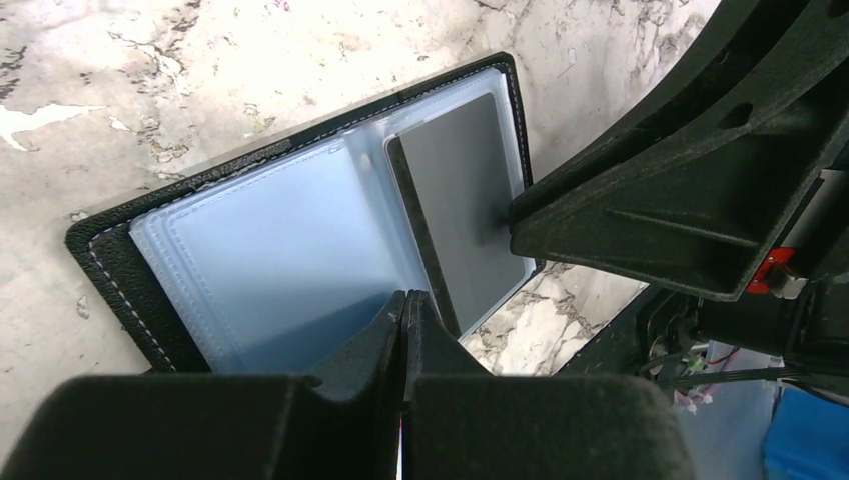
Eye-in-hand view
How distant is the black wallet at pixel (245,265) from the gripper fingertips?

54 millimetres

